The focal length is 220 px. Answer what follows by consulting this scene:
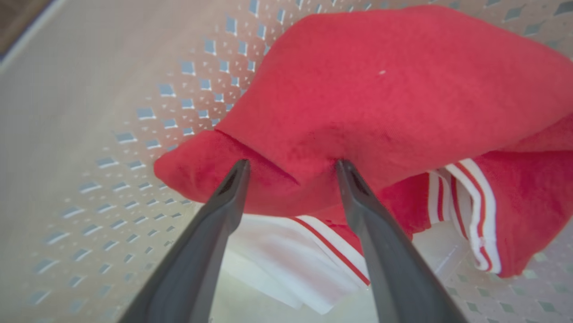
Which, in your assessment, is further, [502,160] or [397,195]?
[397,195]

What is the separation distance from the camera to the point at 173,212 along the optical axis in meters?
0.132

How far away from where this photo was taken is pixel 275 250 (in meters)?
0.162

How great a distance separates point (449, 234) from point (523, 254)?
0.178 feet

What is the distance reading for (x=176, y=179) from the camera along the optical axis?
0.107 metres

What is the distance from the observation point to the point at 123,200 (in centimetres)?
9.8

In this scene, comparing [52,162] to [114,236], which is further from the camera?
[114,236]

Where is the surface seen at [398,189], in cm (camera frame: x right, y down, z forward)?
(7.6, 2.4, 14.7)

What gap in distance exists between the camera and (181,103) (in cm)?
9.5

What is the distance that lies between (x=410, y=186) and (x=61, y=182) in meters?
0.178

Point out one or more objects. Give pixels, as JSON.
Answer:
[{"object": "red cloth", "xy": [403, 90]}]

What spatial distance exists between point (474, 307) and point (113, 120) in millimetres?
219

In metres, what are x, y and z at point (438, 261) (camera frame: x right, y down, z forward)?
(0.117, 0.082, 0.162)

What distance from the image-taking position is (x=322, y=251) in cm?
16.3

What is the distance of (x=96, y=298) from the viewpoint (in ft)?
0.302

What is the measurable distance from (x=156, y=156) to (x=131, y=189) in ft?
0.062

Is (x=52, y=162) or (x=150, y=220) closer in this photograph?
(x=52, y=162)

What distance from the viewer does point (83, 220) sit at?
0.272 feet
